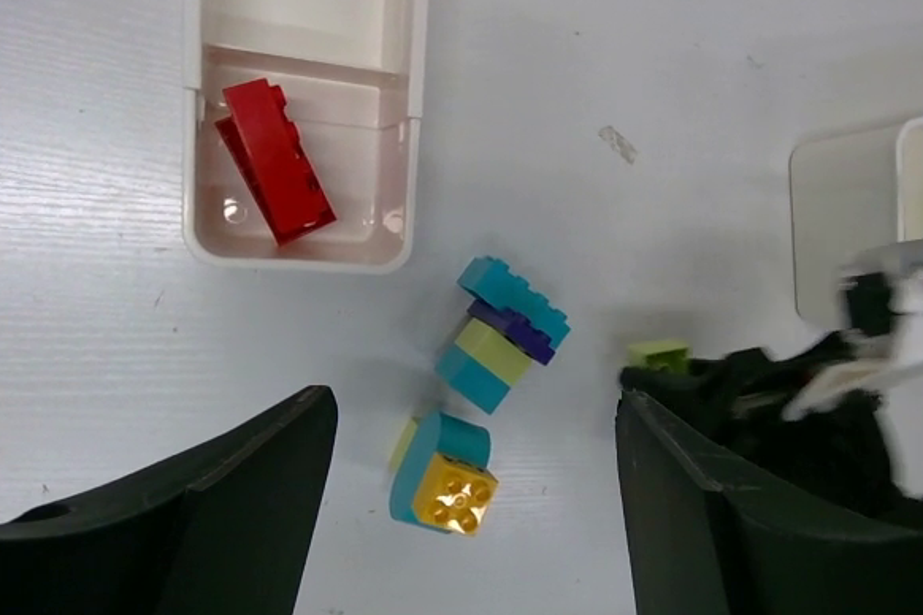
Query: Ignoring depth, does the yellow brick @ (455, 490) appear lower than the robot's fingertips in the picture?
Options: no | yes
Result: yes
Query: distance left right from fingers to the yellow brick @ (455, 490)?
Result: 0.4 inches left
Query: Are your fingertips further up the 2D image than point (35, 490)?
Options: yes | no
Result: yes
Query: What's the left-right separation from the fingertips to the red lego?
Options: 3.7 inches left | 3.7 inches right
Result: 3.7 inches left
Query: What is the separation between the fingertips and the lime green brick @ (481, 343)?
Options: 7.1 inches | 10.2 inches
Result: 7.1 inches
